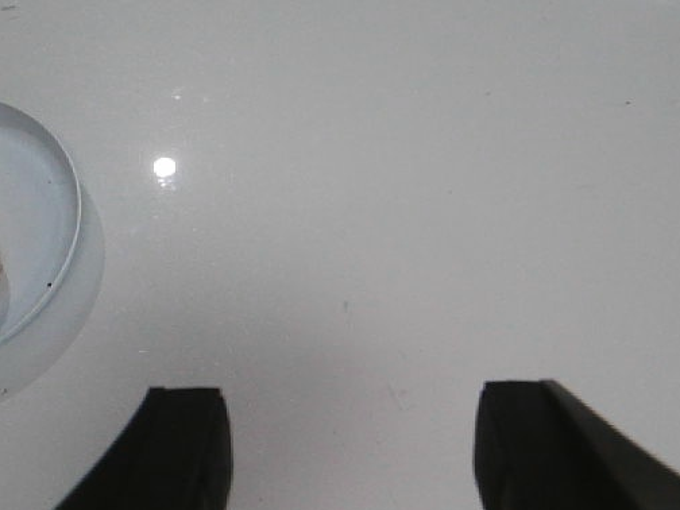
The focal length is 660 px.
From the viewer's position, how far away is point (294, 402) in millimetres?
382

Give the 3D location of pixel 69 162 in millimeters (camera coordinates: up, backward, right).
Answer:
(58, -420, -170)

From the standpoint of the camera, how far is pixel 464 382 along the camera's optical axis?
390 millimetres

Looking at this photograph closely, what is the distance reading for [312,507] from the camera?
0.36m

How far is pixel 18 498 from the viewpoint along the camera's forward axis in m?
0.36

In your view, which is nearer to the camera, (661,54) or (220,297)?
(220,297)

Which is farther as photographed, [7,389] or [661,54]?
[661,54]

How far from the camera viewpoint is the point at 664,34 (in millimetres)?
497

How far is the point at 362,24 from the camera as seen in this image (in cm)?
49.0

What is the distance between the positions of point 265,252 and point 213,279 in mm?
36

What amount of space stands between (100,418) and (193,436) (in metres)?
0.31

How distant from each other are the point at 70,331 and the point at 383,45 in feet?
0.95

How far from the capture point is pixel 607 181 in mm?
446

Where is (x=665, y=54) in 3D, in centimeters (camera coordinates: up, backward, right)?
(14.6, -49.0, 23.8)

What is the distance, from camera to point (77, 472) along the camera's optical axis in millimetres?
363

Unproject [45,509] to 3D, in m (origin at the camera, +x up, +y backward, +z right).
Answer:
(-0.135, -0.356, -0.156)

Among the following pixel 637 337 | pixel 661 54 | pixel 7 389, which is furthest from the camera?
pixel 661 54

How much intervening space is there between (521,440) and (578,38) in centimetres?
46.2

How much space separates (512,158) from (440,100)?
0.213ft

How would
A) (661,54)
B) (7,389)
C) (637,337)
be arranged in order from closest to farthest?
(7,389)
(637,337)
(661,54)

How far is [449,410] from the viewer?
0.38 meters

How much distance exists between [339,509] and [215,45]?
1.061ft

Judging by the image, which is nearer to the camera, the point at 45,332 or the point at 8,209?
the point at 45,332
